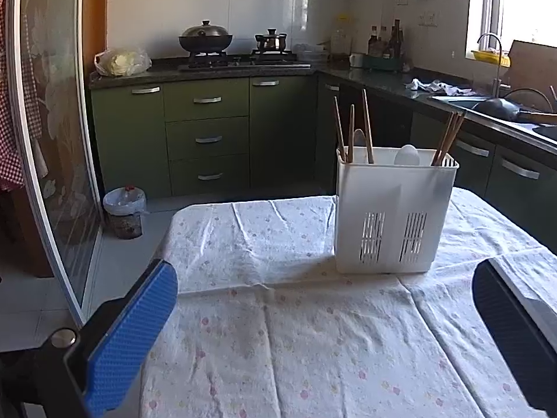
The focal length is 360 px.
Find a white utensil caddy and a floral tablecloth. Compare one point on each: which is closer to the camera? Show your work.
White utensil caddy: at (394, 215), depth ~ 42.3 cm
Floral tablecloth: at (327, 393), depth ~ 28.1 cm
Compare the depths: 28.1 < 42.3
Closer to the camera: floral tablecloth
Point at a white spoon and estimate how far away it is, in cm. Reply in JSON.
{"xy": [407, 155], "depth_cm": 44.7}
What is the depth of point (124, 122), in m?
1.67
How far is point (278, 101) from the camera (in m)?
1.98
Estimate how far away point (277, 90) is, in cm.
195.9
